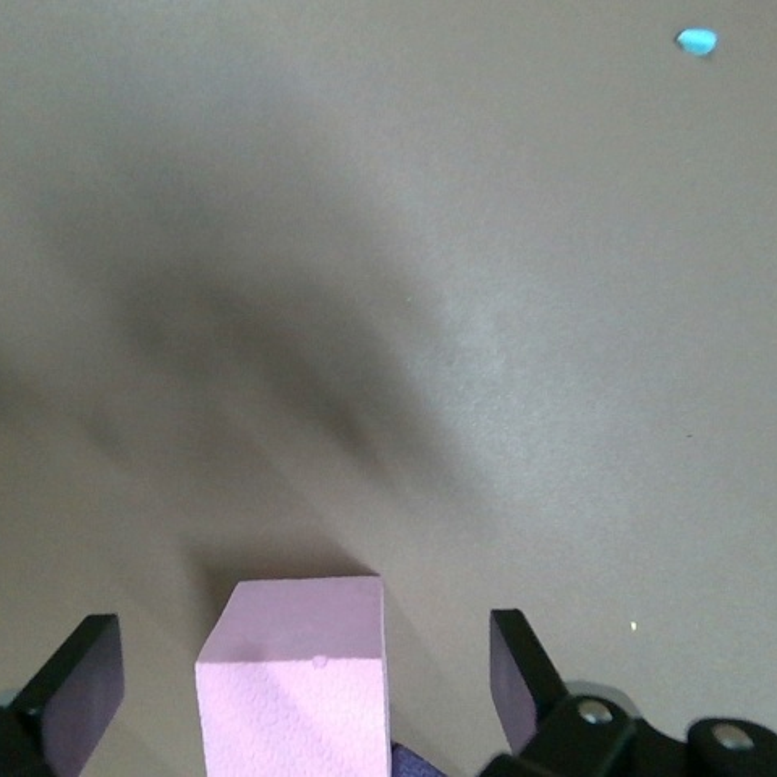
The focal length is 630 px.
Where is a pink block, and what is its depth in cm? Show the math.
Location: (293, 682)
Opposite edges: (196, 683), (386, 675)
Span in the image = sqrt((386 - 196)^2 + (683 - 675)^2) = 190 px
Physical span ≈ 6.0 cm
Distance from the camera = focal length * physical span / span in the image = 630 * 6.0 / 190 = 19.9 cm
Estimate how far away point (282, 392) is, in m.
0.244
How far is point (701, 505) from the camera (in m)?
0.244
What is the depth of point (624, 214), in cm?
23.1
